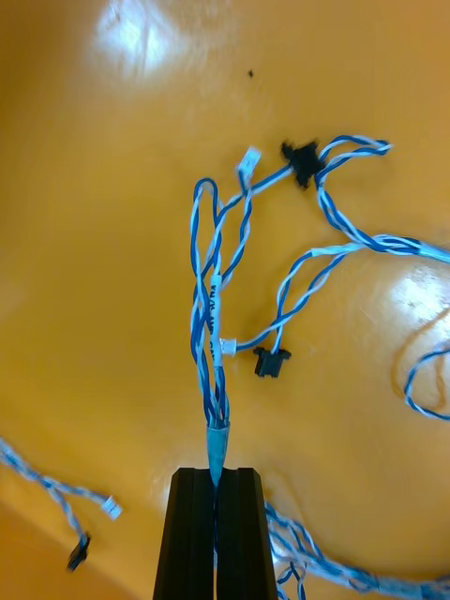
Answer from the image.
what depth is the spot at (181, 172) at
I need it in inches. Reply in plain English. The camera is separated from the spot at (181, 172) by 4.7 in.
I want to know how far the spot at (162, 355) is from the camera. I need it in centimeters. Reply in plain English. The depth of the spot at (162, 355) is 13.9 cm.
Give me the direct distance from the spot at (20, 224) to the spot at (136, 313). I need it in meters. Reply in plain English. distance from the spot at (20, 224) to the spot at (136, 313) is roughly 0.051 m
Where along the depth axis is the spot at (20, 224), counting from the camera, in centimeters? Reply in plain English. In this image, the depth of the spot at (20, 224) is roughly 12.9 cm.
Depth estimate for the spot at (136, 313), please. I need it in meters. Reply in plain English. The spot at (136, 313) has a depth from the camera of 0.135 m.
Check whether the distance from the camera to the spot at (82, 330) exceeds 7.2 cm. Yes.
